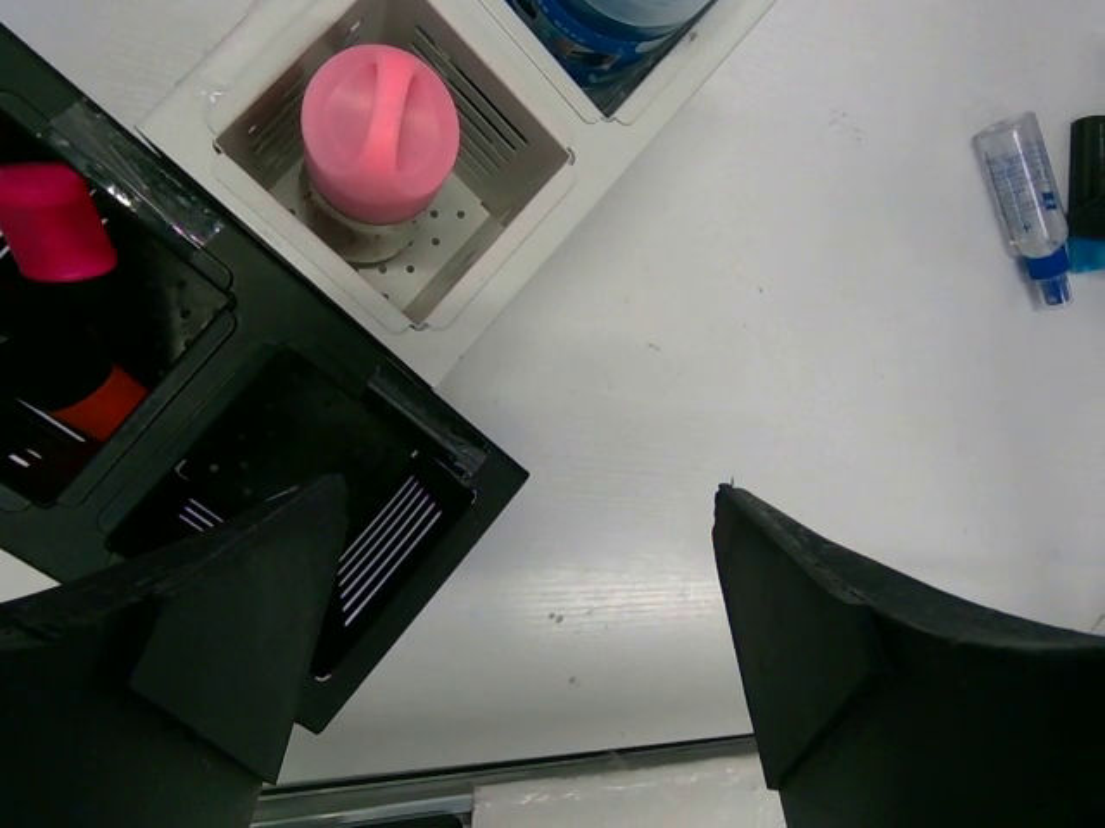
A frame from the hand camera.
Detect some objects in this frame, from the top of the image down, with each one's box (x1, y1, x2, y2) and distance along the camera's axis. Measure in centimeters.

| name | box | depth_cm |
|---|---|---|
| white plastic basket | [140, 0, 774, 383] | 22.7 |
| blue container | [511, 0, 682, 90] | 21.4 |
| black plastic basket | [0, 28, 527, 730] | 25.2 |
| pink bottle | [300, 45, 461, 264] | 17.1 |
| clear bottle with blue cap | [974, 112, 1070, 307] | 44.7 |
| pink bottle | [0, 162, 117, 283] | 20.1 |

